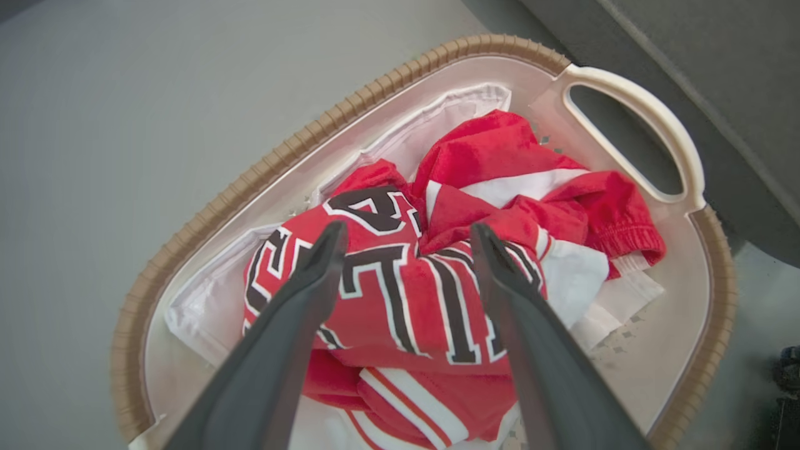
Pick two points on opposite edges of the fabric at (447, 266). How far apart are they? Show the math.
Real size ~ 19.7 cm
Edges: (326, 403), (550, 151)
Apparent size = sqrt((550 - 326)**2 + (403 - 151)**2) = 337 px
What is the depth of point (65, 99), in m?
0.284
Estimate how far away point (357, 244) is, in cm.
12.3
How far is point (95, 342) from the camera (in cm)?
24.6
